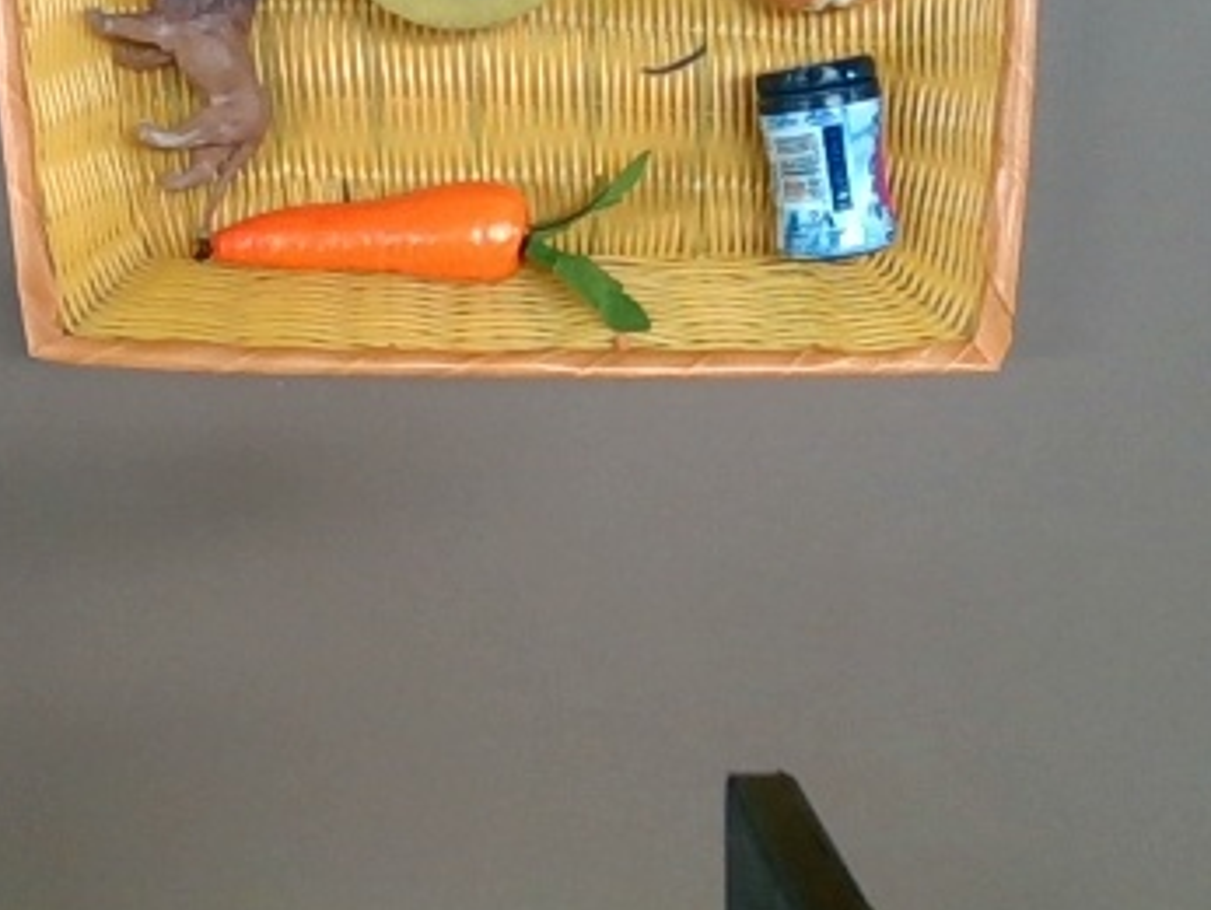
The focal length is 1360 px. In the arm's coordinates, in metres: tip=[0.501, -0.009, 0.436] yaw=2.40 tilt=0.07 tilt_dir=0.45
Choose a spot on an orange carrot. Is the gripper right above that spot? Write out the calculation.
Orange carrot: pixel (379, 232)
Spot straight below the gripper: (412, 271)
Offset right in the image ≈ -0.013 m
Offset up in the image ≈ 0.017 m
Image right, in the arm's axes = (cos(yaw), sin(yaw)) = (cos(2.40), sin(2.40)) = (-0.737, 0.675)
Image up, in the arm's axes = (-sin(yaw), cos(yaw)) = (-0.675, -0.737)
Move = offset right * image right + offset up * image up = -0.013 * (-0.737, 0.675) + 0.017 * (-0.675, -0.737) = (-0.002, -0.021) m
New position = tip + move = (0.501, -0.009) + (-0.002, -0.021) = (0.499, -0.030) m
Distance to move = sqrt((-0.002)^2 + (-0.021)^2) = 0.021 m
Lined up (within 0.02 m)? 0.021 >= 0.02, so no
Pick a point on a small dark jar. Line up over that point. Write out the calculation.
Small dark jar: pixel (824, 155)
Spot straight below the gripper: (412, 271)
Offset right in the image ≈ 0.163 m
Offset up in the image ≈ 0.047 m
Image right, in the arm's axes = (cos(yaw), sin(yaw)) = (cos(2.40), sin(2.40)) = (-0.737, 0.675)
Image up, in the arm's axes = (-sin(yaw), cos(yaw)) = (-0.675, -0.737)
Move = offset right * image right + offset up * image up = 0.163 * (-0.737, 0.675) + 0.047 * (-0.675, -0.737) = (-0.152, 0.075) m
New position = tip + move = (0.501, -0.009) + (-0.152, 0.075) = (0.349, 0.066) m
Distance to move = sqrt((-0.152)^2 + 0.075^2) = 0.169 m
Lined up before moving (within 0.02 m)? 0.169 >= 0.02, so no
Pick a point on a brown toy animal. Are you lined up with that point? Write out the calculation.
Brown toy animal: pixel (204, 47)
Spot straight below the gripper: (412, 271)
Offset right in the image ≈ -0.081 m
Offset up in the image ≈ 0.093 m
Image right, in the arm's axes = (cos(yaw), sin(yaw)) = (cos(2.40), sin(2.40)) = (-0.737, 0.675)
Image up, in the arm's axes = (-sin(yaw), cos(yaw)) = (-0.675, -0.737)
Move = offset right * image right + offset up * image up = -0.081 * (-0.737, 0.675) + 0.093 * (-0.675, -0.737) = (-0.003, -0.123) m
New position = tip + move = (0.501, -0.009) + (-0.003, -0.123) = (0.498, -0.132) m
Distance to move = sqrt((-0.003)^2 + (-0.123)^2) = 0.123 m
Lined up (within 0.02 m)? 0.123 >= 0.02, so no
